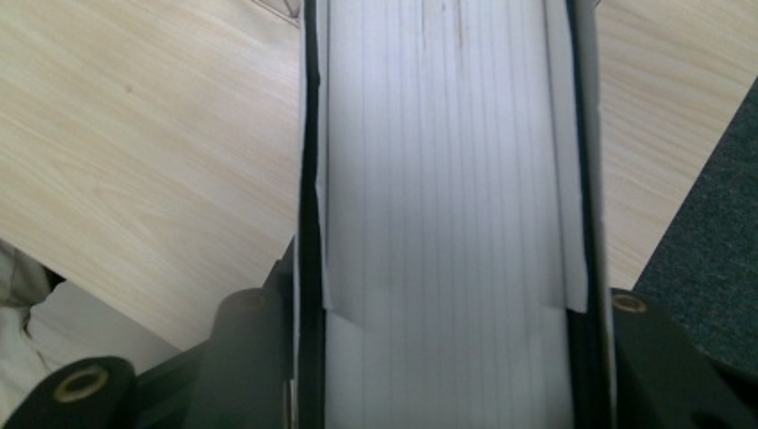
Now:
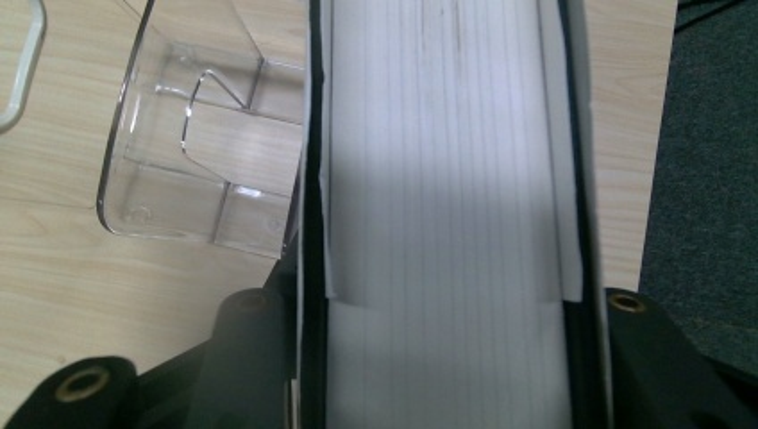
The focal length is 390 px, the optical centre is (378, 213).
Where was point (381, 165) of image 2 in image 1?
moved
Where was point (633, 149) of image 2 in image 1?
[740, 56]
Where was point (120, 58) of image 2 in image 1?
out of view
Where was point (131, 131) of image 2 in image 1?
out of view
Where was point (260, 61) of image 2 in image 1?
out of view
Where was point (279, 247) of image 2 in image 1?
hidden
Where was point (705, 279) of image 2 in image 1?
[722, 312]
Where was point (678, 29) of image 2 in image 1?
out of view
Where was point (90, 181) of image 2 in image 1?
out of view
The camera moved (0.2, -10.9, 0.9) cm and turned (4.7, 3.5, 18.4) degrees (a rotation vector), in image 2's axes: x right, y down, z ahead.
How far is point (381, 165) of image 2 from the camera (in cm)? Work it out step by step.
Same point in image 1: it moved, so can't triangulate
Depth ≈ 6.8 cm
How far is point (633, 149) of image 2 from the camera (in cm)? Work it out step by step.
Same point in image 1: (740, 56)
Lens distortion: small
Without the rotation = (740, 56) rotated by (-4.7, -3.5, -18.4) degrees = (630, 5)
Disparity in y = 5 - 149 = -144 px
Pixels from centre = 5 - 213 = -208 px
Depth = (focal length × move down - pixels from centre × move ahead) / disparity = (390 × (-10.9) - (-208) × 0.9) / (-144) = (-4251 - (-187.2)) / (-144) = -4063.8 / (-144) = 28.2 cm
